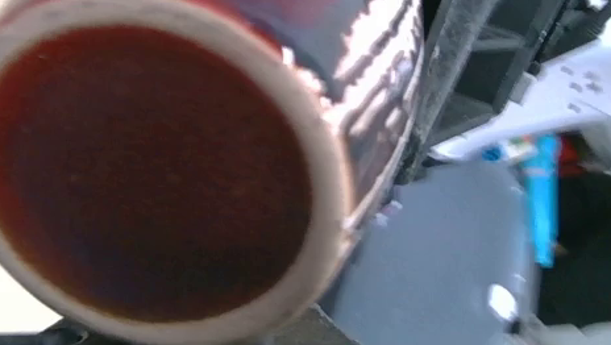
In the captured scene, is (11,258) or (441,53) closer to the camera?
(11,258)

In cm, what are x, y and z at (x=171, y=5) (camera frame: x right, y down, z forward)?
(-1.4, -1.7, 5.5)

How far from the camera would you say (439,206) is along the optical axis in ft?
2.911

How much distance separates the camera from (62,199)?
6.5 centimetres

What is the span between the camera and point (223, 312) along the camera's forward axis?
0.212 feet

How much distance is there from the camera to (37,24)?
0.057m

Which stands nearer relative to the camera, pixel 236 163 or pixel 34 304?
pixel 236 163

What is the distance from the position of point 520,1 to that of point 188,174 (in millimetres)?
119

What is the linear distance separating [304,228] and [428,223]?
32.13 inches

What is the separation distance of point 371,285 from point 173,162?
69.2 centimetres

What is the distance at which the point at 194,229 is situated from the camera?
0.209ft

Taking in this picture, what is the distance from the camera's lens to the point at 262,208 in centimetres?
6.2

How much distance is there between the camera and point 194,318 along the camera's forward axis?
0.065 metres

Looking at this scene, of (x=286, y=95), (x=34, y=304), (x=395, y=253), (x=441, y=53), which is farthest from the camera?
(x=395, y=253)

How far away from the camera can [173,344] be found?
0.230 feet

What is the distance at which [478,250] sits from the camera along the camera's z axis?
953 mm

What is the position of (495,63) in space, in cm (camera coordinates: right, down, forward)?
(5.2, -3.0, 16.0)

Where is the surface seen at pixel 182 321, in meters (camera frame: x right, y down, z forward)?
(-0.014, 0.017, 0.065)

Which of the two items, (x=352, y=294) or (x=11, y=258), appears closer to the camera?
(x=11, y=258)

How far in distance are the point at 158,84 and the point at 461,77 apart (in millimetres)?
119

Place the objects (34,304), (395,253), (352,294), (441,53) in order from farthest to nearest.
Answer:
(395,253), (352,294), (34,304), (441,53)
